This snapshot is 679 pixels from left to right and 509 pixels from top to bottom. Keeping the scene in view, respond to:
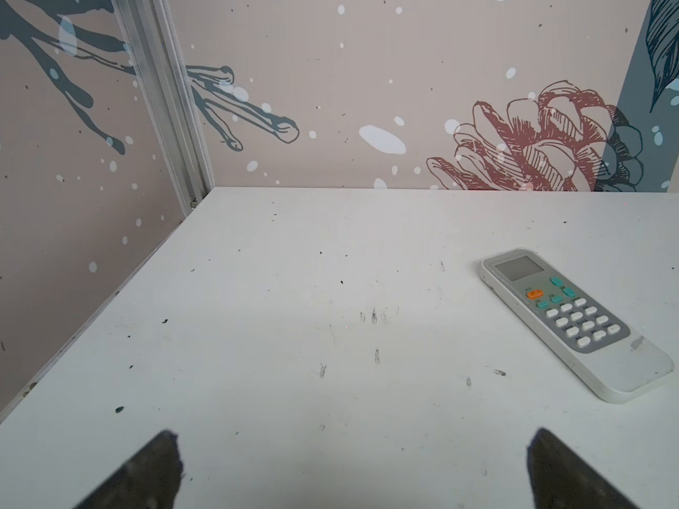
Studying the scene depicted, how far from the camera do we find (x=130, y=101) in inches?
16.31

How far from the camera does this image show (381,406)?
22.5 cm

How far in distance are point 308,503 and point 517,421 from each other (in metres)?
0.129

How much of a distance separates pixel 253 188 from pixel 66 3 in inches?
9.60

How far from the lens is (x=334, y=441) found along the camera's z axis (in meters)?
0.211

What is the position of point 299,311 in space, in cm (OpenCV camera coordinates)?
(-3.3, 4.4, 29.6)

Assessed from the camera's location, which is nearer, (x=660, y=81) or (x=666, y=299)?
(x=666, y=299)

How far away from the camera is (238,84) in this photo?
448 mm

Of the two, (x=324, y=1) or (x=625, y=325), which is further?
(x=324, y=1)

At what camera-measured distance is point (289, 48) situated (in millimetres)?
420

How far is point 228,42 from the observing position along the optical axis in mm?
424

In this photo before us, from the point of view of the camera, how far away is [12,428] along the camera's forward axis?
0.763 ft

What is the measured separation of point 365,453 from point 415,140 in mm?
364

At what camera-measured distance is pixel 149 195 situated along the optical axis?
1.487 feet

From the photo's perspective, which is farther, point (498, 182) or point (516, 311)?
point (498, 182)

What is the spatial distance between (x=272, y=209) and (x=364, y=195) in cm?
11.6

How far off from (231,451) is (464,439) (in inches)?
5.38

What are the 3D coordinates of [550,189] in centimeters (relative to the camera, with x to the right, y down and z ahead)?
(28.5, -8.3, 46.1)

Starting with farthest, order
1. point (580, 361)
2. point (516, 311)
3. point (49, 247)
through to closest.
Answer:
point (49, 247), point (516, 311), point (580, 361)

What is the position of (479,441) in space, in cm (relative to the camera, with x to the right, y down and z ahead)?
(8.2, 10.1, 20.4)

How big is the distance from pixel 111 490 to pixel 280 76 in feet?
1.458

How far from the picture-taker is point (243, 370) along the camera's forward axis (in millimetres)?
254

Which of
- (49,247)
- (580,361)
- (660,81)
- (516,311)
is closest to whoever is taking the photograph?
(580,361)
